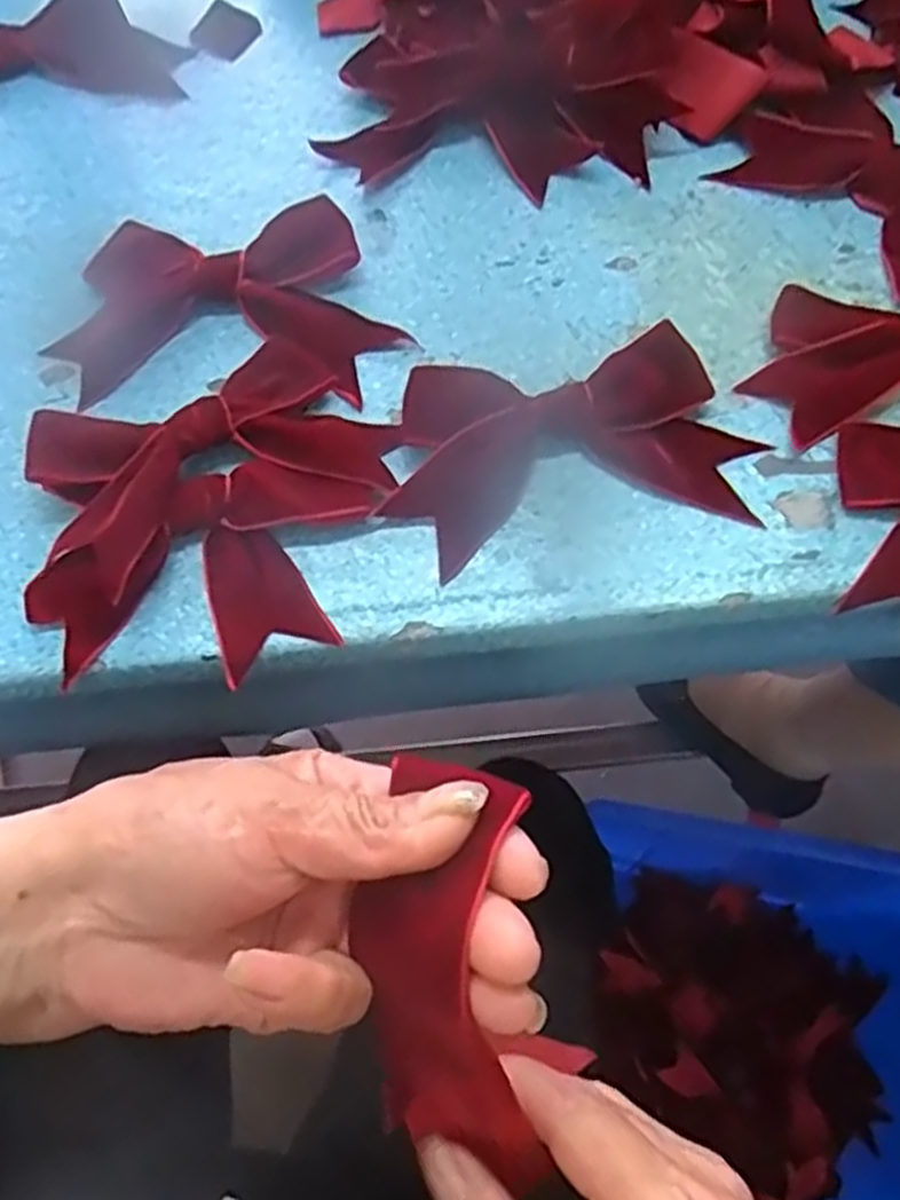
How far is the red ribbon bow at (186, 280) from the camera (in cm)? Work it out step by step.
Opposite edges: (45, 347), (414, 340)
Actual span ≈ 16.0 cm
Span in pixels = √((414 - 45)² + (347 - 340)²) = 369 px
Focal length ≈ 900 px
Distance = focal length × actual span / span in pixels = 900 × 16.0 / 369 = 39.0 cm
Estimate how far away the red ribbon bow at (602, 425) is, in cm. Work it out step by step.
Opposite edges: (379, 514), (759, 444)
Actual span ≈ 15.3 cm
Span in pixels = √((759 - 379)² + (514 - 444)²) = 386 px
Distance = focal length × actual span / span in pixels = 900 × 15.3 / 386 = 35.7 cm
